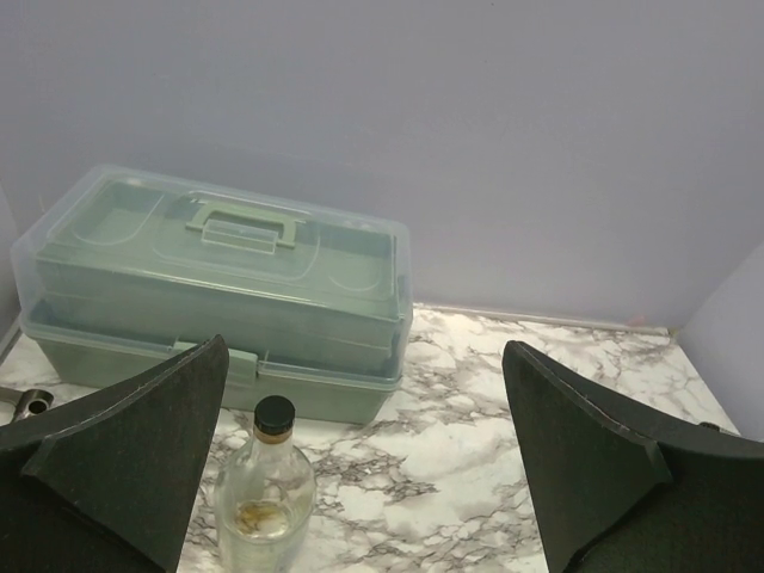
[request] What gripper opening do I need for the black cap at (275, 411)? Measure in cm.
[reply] 2.7 cm, roughly.
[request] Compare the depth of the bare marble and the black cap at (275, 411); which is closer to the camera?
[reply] The black cap is closer.
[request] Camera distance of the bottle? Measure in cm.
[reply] I'd estimate 37.2 cm.
